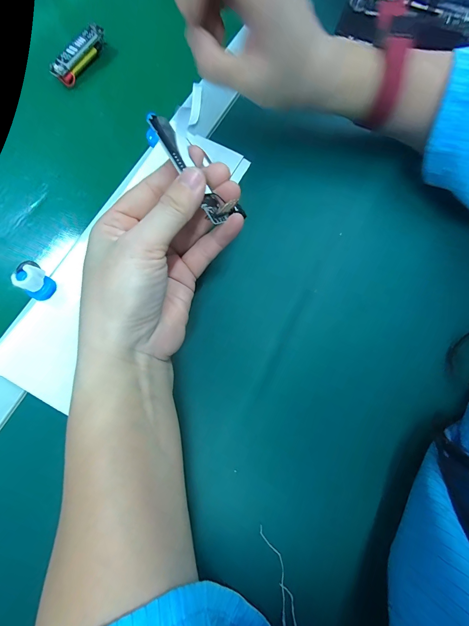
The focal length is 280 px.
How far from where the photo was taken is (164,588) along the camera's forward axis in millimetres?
121

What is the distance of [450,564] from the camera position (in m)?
0.115

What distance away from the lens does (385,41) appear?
0.195 metres

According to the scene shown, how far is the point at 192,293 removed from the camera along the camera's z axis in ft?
0.618

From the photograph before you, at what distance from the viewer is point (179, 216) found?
147 mm

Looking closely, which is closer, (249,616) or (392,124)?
(249,616)

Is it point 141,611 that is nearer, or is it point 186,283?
point 141,611

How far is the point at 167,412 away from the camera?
6.29 inches

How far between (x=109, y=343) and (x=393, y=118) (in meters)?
0.265

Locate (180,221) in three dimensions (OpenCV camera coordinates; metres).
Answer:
(-0.029, -0.049, 0.148)

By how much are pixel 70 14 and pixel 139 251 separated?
2.227ft

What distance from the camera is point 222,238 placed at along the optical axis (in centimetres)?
17.2

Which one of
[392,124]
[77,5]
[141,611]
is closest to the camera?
[141,611]

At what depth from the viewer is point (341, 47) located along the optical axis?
0.645ft

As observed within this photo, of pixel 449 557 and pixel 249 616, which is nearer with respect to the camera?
pixel 449 557

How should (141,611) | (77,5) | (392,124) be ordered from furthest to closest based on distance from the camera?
(77,5) > (392,124) > (141,611)

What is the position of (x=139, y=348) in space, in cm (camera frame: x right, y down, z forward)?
(-5.1, 1.9, 14.7)

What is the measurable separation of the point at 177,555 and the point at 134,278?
5.32 inches

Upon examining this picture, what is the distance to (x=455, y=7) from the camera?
0.883 feet

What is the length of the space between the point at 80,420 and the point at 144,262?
0.269ft

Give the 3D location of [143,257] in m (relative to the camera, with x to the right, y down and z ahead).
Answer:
(-0.044, -0.027, 0.136)
